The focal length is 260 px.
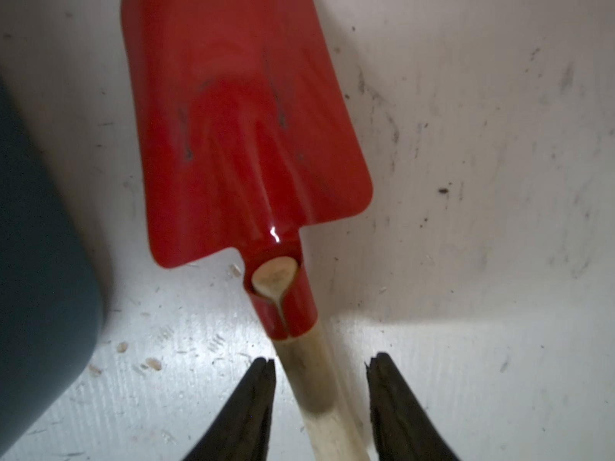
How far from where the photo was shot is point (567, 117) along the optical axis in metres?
0.097

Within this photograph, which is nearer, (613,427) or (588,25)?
(588,25)

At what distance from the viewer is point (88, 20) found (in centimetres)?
8.9

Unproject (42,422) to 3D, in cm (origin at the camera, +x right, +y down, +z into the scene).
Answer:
(-11.9, 8.0, 12.2)

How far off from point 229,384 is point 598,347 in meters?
0.172

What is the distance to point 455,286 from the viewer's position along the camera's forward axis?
11.0 cm

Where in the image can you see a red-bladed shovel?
(249, 131)

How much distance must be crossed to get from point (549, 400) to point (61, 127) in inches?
9.26

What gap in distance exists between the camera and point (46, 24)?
89 mm

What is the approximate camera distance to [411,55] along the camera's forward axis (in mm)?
93

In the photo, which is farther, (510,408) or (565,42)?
(510,408)

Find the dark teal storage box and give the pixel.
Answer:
[1,239]

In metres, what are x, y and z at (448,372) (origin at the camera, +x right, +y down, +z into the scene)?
(0.065, 0.061, 0.118)

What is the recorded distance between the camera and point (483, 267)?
0.357 feet

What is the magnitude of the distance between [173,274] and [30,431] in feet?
0.325

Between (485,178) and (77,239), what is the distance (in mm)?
162

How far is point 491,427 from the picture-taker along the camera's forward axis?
125mm

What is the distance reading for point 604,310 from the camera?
0.113m

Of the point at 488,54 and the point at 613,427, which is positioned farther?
the point at 613,427
